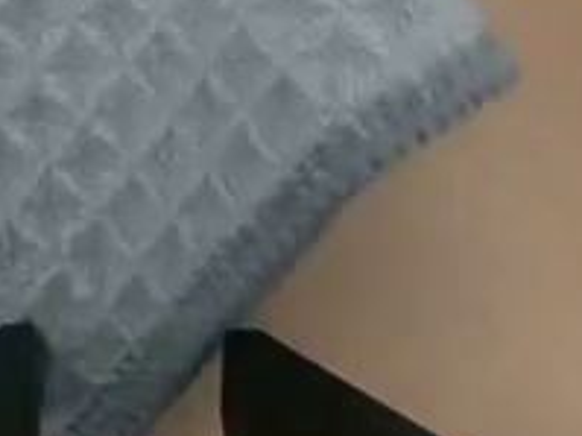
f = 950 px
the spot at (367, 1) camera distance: 10.1cm
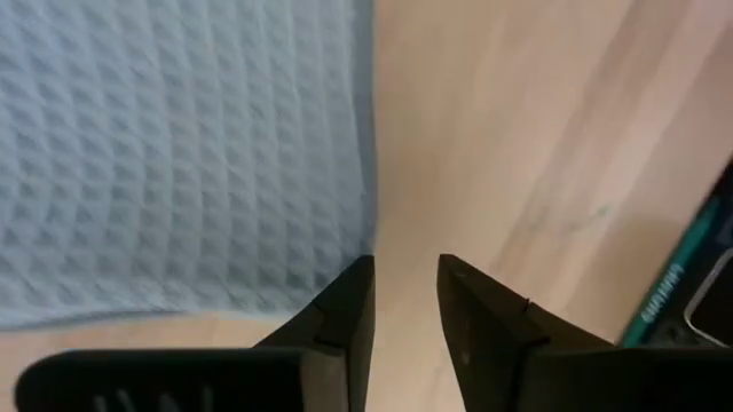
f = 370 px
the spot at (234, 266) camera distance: 12.7cm
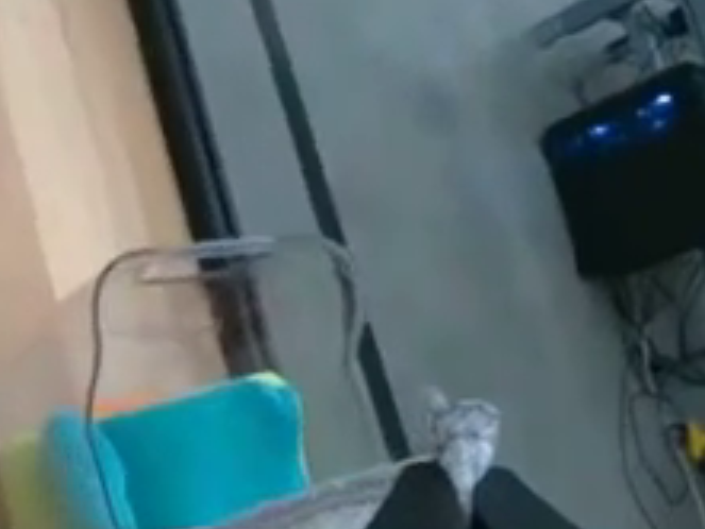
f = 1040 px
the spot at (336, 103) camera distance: 229.1cm
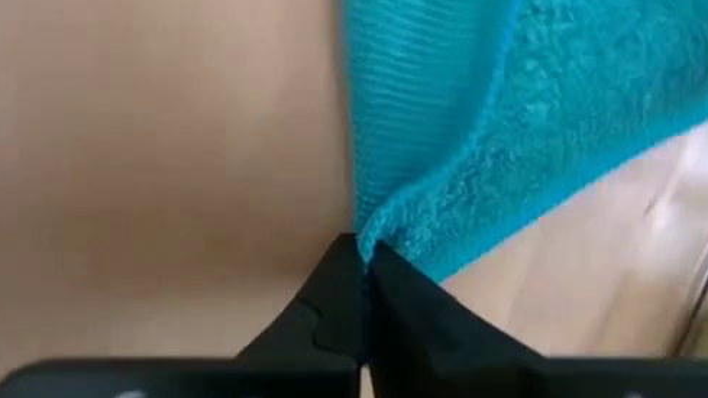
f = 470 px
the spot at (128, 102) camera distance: 7.6cm
